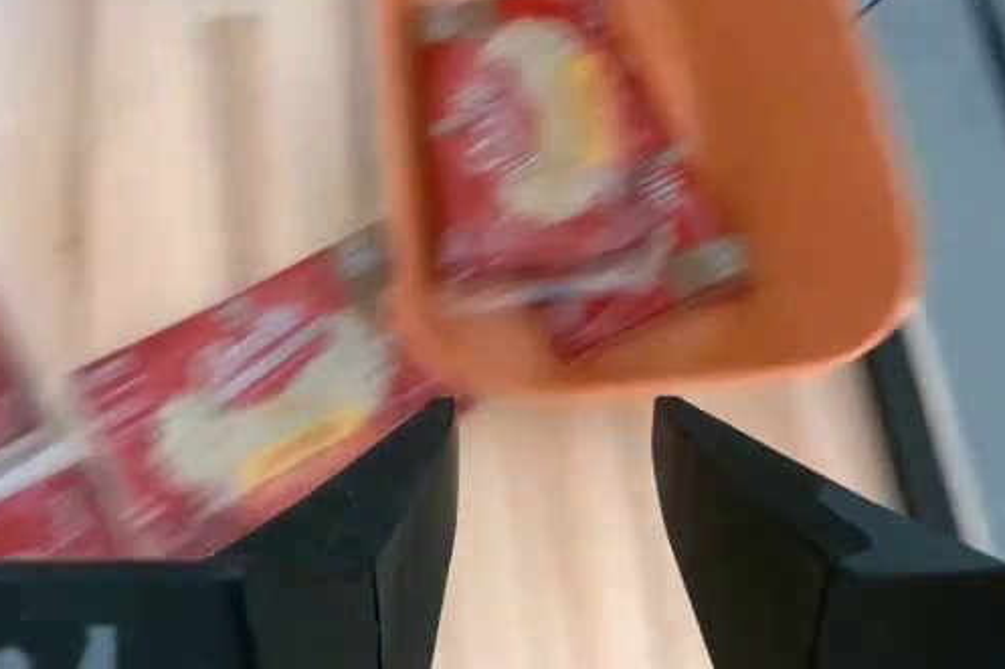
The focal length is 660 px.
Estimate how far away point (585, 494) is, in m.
0.317
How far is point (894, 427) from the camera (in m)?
0.324
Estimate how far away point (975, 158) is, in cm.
137.7
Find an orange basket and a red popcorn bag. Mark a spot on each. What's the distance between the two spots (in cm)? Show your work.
Orange basket: pixel (733, 11), depth ≈ 32.0 cm
Red popcorn bag: pixel (237, 405), depth ≈ 30.9 cm
Difference across the image ≈ 30.7 cm
Depth difference = 32.0 − 30.9 = 1.1 cm
Total distance = √(difference across the image² + depth difference²) = √(30.7² + 1.1²) = 30.7 cm
